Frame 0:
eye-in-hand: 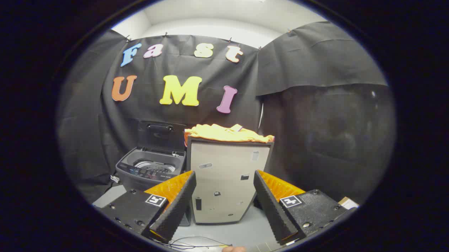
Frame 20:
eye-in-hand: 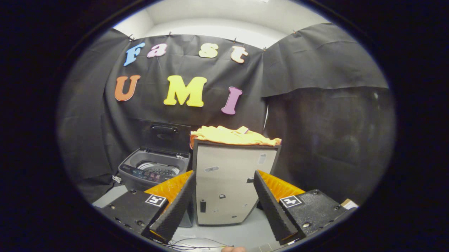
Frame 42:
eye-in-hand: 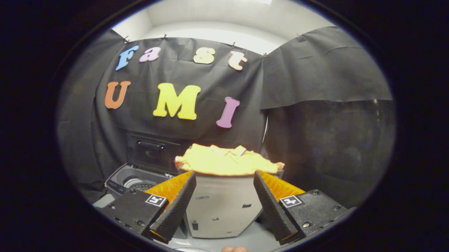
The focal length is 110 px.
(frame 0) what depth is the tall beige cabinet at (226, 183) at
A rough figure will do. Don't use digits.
fifty centimetres

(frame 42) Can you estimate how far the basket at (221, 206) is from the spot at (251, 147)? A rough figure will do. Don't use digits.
seventy-two centimetres

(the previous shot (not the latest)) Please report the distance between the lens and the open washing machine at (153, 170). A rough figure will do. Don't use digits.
sixty centimetres

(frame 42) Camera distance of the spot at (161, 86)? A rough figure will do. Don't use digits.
eighty centimetres

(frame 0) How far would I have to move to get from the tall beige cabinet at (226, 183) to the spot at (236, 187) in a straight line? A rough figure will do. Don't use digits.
seven centimetres

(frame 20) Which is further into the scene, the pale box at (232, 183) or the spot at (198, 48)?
the spot at (198, 48)

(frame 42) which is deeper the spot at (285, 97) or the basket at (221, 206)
the spot at (285, 97)

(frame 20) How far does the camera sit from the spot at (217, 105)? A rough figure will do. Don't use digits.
one hundred three centimetres

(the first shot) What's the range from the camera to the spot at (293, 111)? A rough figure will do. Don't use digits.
sixty-nine centimetres

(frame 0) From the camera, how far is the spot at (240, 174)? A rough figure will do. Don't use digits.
fifty-one centimetres

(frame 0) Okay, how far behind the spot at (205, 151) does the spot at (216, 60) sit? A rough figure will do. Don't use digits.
fifty-five centimetres

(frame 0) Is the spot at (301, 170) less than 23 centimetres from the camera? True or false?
false

